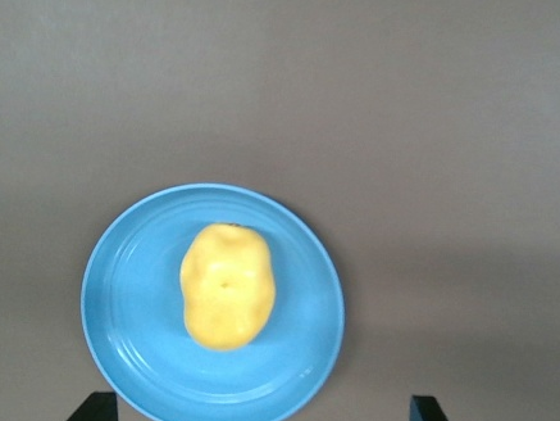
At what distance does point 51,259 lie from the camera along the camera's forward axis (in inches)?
15.78

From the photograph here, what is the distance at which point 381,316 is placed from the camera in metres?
0.387

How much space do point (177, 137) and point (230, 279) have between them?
11.7 centimetres

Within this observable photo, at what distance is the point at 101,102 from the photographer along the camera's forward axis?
1.244 feet

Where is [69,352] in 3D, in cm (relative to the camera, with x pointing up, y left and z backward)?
(-11.7, 17.3, -41.1)

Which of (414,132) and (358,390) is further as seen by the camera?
(358,390)

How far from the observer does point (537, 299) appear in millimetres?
376

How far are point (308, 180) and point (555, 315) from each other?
22.1cm

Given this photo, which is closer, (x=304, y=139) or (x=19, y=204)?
(x=304, y=139)

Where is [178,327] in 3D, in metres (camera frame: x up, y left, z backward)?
(-0.093, 0.080, -0.394)

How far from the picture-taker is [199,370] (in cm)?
39.8

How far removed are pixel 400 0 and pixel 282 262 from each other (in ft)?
0.682

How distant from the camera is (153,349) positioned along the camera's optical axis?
39.7cm

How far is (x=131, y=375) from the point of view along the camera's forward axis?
1.303ft

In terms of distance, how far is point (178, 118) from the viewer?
37.7 centimetres

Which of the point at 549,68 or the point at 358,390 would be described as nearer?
the point at 549,68

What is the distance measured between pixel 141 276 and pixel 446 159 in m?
0.250

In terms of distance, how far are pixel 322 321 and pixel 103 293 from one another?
171mm

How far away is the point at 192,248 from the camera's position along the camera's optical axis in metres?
0.350

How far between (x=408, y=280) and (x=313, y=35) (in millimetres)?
197

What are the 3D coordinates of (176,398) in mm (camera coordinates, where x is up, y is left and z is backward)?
(-152, 84, -399)
